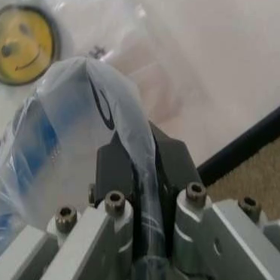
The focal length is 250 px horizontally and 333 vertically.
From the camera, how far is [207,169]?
52.5 cm

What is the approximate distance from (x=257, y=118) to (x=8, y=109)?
1.460ft

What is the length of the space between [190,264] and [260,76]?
409 millimetres

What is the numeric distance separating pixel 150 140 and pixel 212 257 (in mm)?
47

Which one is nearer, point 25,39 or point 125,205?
point 125,205

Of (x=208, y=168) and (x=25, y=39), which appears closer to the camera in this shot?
(x=25, y=39)

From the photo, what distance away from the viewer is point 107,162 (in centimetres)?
10.7

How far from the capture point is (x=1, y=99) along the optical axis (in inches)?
14.51

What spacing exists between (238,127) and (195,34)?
17.7 cm

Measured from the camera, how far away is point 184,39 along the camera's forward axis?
0.388 m

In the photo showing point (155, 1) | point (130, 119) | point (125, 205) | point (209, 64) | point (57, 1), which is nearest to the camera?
point (125, 205)

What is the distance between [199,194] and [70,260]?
50mm

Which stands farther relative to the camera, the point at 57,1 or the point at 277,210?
the point at 277,210

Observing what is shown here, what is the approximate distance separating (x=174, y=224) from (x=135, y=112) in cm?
4.5

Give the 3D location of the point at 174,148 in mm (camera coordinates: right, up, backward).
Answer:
(15, -3, -116)

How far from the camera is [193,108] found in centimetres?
45.2

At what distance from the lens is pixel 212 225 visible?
0.275ft

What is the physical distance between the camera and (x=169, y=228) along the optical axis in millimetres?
102

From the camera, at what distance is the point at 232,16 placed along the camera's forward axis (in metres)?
0.383

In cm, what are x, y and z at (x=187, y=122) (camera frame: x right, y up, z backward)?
(8.4, 2.5, -46.4)

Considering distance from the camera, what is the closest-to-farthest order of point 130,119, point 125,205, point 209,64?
point 125,205 < point 130,119 < point 209,64

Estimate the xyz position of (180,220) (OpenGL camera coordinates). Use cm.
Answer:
(1.4, -2.2, -9.3)

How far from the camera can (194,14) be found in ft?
1.219
